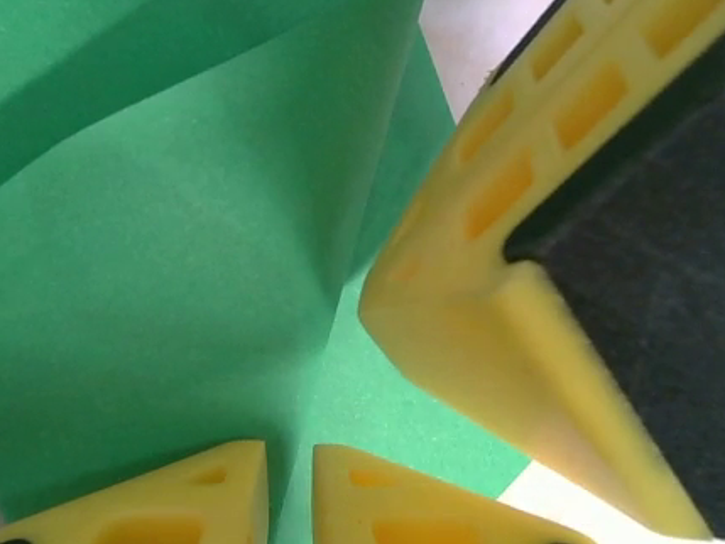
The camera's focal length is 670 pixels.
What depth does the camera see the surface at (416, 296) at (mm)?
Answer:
Roughly 76 millimetres.
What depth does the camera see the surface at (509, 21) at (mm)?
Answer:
Roughly 133 millimetres.
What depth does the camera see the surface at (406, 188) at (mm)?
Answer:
Roughly 115 millimetres.
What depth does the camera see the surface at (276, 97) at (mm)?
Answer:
Roughly 96 millimetres.
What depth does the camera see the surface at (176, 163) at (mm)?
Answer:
Roughly 86 millimetres.
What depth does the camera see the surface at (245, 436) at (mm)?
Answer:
Roughly 94 millimetres.
